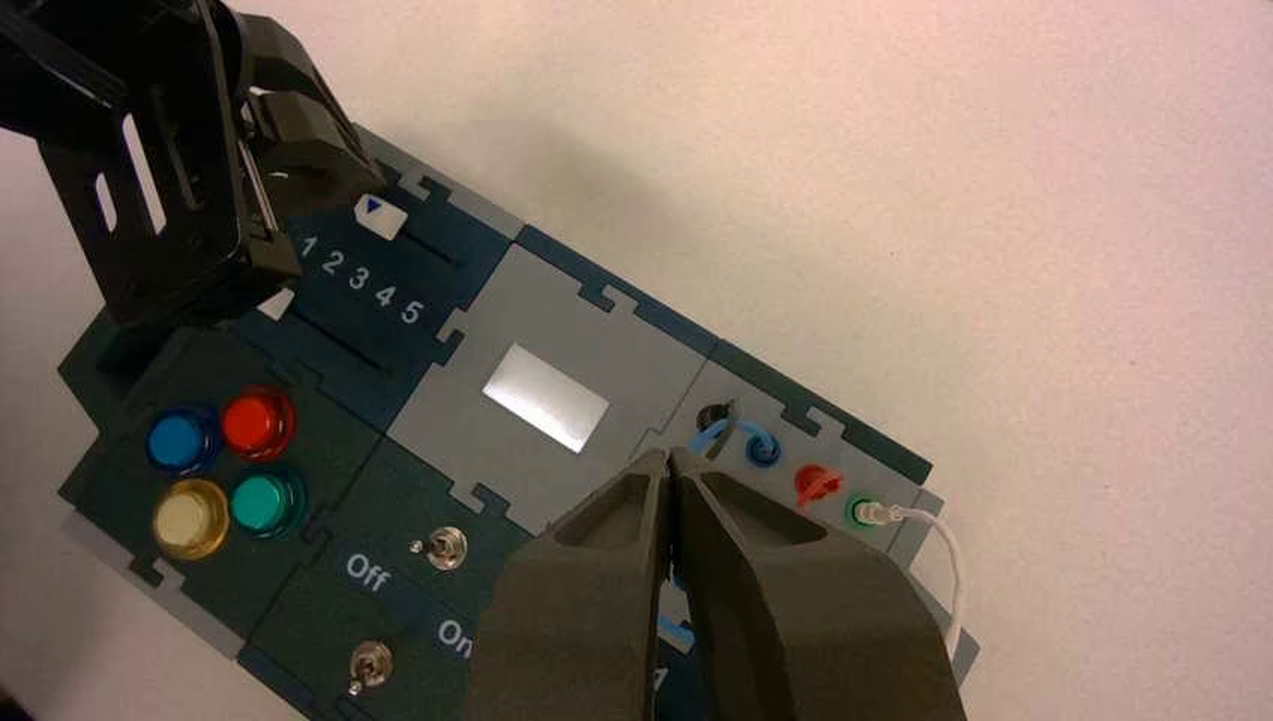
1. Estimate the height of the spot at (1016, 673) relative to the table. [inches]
0.0 in.
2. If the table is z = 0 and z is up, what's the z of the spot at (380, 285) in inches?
3.4 in.
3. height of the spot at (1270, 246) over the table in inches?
0.0 in.
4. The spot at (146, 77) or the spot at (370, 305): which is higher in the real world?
The spot at (146, 77).
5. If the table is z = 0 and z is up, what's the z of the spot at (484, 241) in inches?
3.4 in.
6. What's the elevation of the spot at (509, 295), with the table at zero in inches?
3.4 in.
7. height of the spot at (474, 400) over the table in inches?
3.4 in.
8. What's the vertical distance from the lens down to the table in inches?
13.6 in.
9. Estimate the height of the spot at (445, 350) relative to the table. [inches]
3.4 in.
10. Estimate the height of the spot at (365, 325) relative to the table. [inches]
3.4 in.
